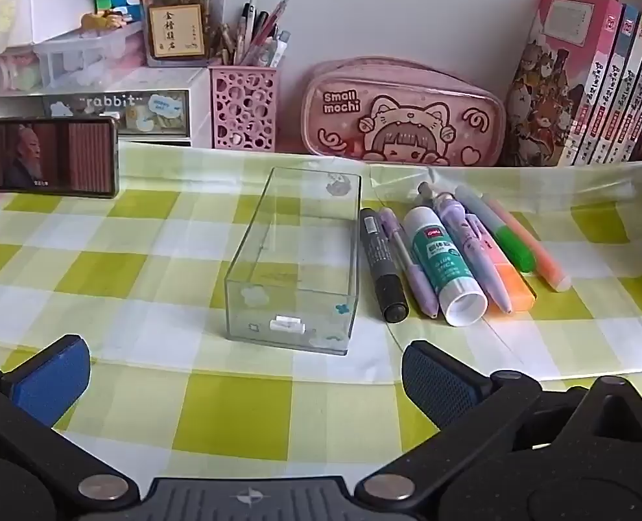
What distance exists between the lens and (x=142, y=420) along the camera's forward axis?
22.2 centimetres

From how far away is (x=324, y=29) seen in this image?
505 mm

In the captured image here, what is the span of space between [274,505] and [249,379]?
0.20m

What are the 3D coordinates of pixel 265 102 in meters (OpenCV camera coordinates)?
(-0.055, -0.164, 0.486)

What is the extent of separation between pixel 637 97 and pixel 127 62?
50.6 centimetres

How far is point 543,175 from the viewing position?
42.9 cm

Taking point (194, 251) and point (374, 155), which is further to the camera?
point (374, 155)

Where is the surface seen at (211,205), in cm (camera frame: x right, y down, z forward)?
(-9.6, -4.8, 41.5)

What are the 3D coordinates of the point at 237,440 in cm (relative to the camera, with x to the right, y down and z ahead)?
(-3.8, 8.8, 22.1)

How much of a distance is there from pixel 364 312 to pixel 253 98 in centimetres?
28.3

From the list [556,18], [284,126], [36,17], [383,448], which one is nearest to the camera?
[383,448]

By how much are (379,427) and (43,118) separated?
383 mm

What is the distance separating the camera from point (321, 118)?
47.7 centimetres

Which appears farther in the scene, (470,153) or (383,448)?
(470,153)

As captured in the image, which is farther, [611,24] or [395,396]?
[611,24]

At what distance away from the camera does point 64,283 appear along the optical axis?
30.3 cm

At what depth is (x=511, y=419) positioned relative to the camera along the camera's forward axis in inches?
3.20

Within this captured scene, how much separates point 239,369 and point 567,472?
0.705 ft

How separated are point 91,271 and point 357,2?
0.40 meters

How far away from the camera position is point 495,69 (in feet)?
1.74

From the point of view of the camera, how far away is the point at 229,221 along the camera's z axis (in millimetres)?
394

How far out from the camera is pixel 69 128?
38.4 centimetres

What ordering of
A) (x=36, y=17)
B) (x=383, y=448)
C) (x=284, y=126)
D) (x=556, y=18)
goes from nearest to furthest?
(x=383, y=448) < (x=36, y=17) < (x=556, y=18) < (x=284, y=126)
